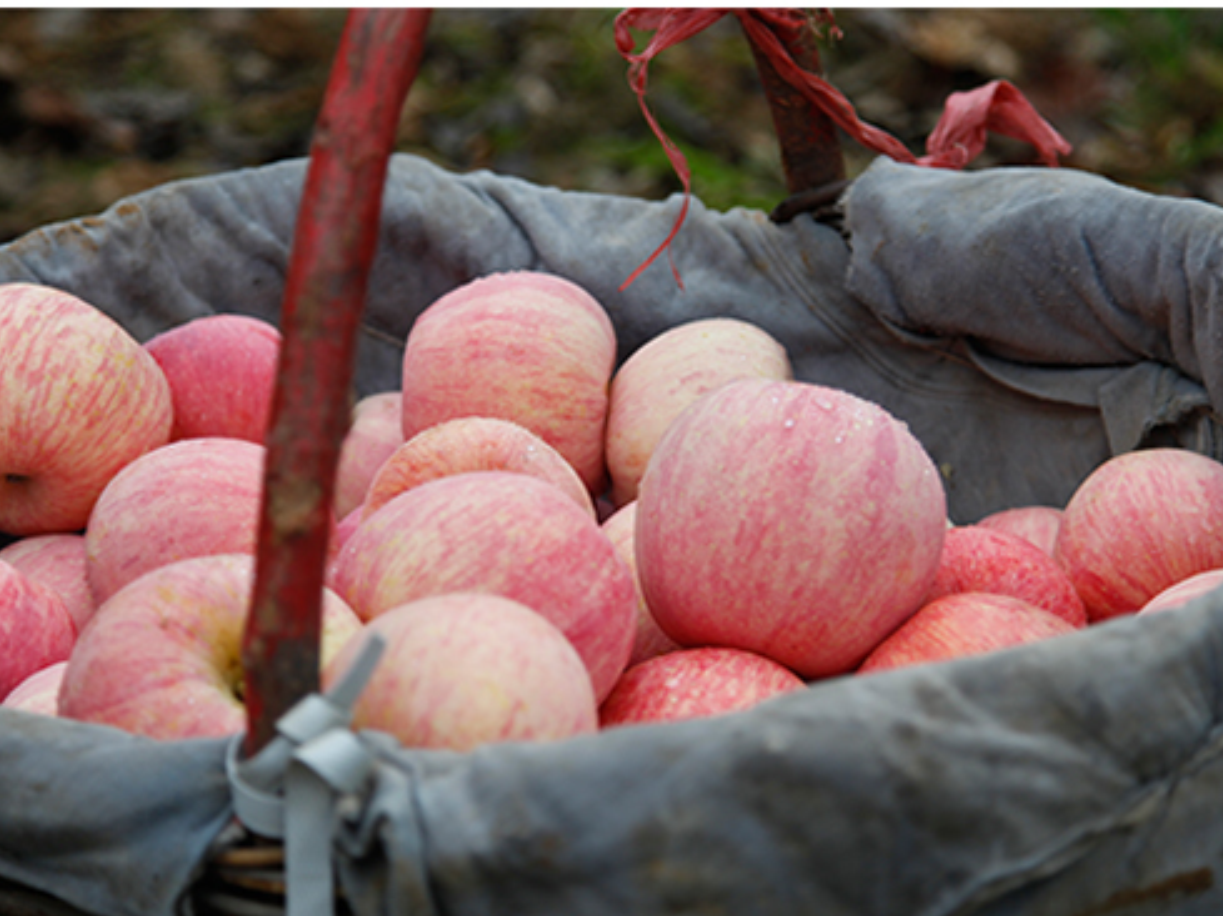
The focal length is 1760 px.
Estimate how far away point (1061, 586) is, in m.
0.504
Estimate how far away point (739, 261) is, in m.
0.627
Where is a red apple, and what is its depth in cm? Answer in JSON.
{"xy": [493, 559], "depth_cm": 42.4}
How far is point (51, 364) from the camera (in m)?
0.522
